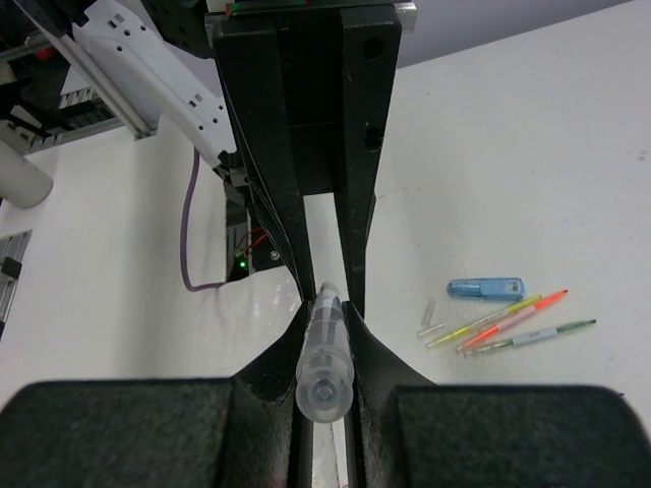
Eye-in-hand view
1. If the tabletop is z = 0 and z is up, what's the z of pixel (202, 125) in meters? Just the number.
0.189
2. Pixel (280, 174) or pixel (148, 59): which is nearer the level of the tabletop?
pixel (148, 59)
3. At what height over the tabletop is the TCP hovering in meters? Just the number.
0.338
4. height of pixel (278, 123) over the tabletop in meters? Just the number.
0.374
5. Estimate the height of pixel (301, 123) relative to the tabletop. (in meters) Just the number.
0.365
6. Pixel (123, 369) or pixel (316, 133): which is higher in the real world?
pixel (316, 133)
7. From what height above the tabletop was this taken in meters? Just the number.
0.474
